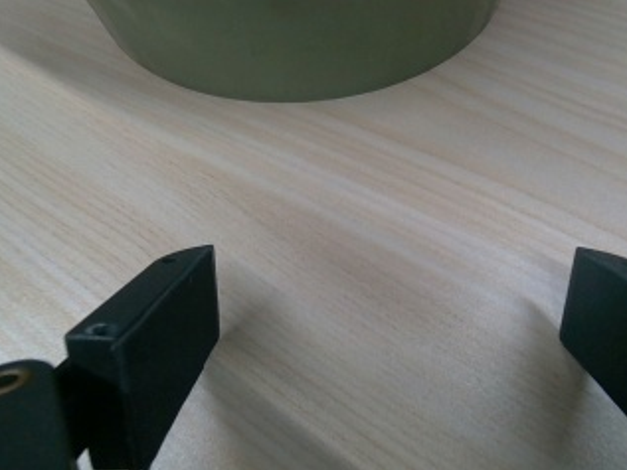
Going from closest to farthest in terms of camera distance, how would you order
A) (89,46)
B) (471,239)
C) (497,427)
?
(497,427) < (471,239) < (89,46)

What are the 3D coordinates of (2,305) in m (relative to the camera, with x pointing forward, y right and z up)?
(0.113, -0.077, -0.018)

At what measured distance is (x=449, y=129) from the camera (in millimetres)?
128

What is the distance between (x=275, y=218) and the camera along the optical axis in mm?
118

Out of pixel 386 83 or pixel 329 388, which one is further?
pixel 386 83

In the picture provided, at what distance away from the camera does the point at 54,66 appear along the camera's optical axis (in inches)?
6.25

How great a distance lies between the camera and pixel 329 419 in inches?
3.61

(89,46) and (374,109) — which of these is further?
(89,46)

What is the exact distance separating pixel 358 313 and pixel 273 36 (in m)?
0.08

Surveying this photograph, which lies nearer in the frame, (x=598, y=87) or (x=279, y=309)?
(x=279, y=309)

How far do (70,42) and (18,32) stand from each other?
0.89 inches

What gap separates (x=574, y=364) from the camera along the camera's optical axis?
9.2 centimetres

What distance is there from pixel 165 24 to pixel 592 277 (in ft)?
0.41

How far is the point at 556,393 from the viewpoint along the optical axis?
8.9 cm

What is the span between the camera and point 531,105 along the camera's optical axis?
0.427 feet

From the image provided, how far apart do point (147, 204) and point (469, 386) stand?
9.7 centimetres

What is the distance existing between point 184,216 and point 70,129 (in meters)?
0.06

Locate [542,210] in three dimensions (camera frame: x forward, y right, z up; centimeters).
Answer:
(11.2, 6.2, 0.7)

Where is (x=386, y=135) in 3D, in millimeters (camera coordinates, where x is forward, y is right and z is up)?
(129, 22, 30)

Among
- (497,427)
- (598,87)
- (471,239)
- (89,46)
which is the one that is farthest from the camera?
(89,46)

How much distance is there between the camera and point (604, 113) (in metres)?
0.13

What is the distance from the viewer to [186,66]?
13.6 cm
